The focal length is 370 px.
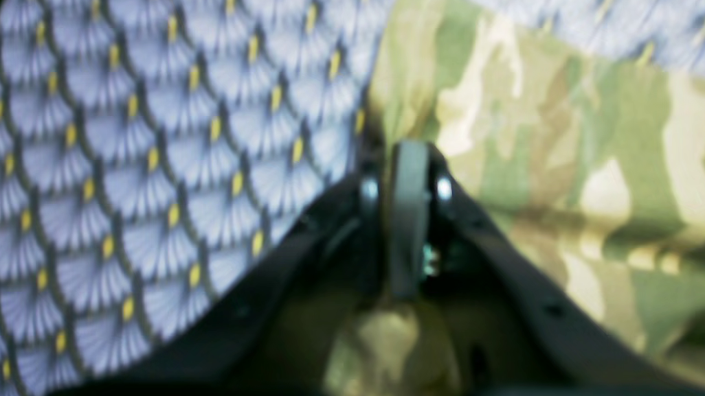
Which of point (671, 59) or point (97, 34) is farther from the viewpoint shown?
point (97, 34)

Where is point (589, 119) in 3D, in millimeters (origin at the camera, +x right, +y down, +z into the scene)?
(87, -29, 127)

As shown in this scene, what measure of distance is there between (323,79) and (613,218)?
125 mm

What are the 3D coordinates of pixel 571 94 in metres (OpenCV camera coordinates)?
(0.081, -0.039, 0.130)

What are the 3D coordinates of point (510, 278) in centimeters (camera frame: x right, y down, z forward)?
(3.0, 1.5, 6.7)

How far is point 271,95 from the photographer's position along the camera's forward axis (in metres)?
0.17

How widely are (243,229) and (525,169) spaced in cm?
11.0

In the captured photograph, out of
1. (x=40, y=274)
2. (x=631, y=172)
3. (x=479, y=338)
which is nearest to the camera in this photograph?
(x=479, y=338)

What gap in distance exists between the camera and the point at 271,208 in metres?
0.15

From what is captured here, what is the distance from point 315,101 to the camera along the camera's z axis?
0.16 metres

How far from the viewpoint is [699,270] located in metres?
0.12

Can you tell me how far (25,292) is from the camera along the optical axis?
16.6 cm

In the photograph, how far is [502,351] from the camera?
2.67 inches

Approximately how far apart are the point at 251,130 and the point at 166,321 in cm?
8.2

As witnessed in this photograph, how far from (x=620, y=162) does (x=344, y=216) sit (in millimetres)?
102

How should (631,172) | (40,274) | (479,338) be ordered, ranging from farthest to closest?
1. (40,274)
2. (631,172)
3. (479,338)

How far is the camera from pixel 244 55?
172mm

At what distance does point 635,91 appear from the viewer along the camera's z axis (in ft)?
0.41

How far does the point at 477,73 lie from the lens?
0.14 meters

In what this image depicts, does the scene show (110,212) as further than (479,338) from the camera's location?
Yes

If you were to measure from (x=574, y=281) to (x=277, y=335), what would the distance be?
0.345 feet

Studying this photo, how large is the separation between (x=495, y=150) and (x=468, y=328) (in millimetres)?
70
